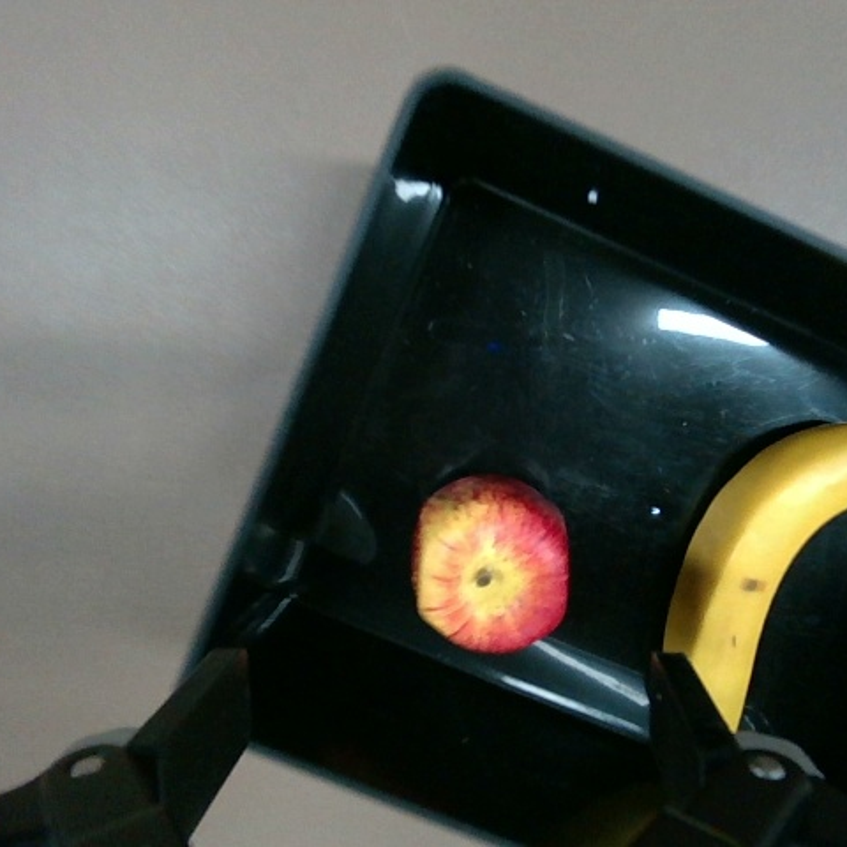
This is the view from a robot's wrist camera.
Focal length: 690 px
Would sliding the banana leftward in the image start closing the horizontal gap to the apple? Yes.
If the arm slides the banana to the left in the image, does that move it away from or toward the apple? Toward.
